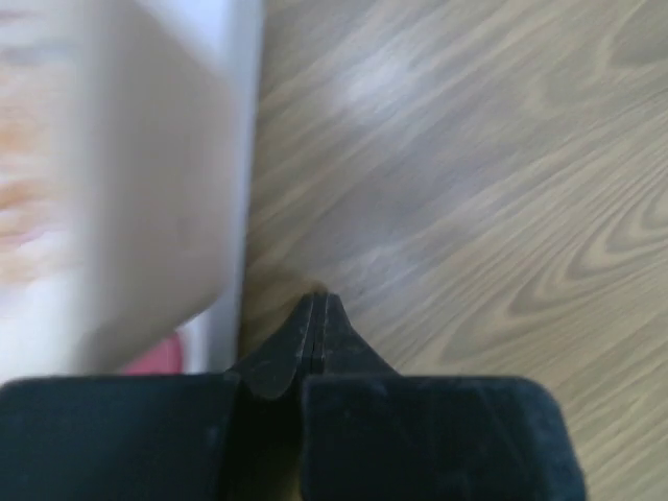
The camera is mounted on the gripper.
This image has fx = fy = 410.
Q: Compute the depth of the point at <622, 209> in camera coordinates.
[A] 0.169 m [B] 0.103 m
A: A
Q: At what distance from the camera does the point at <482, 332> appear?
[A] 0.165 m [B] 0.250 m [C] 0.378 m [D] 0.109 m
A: A
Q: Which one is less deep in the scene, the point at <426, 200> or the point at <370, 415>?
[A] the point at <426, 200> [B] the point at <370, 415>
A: B
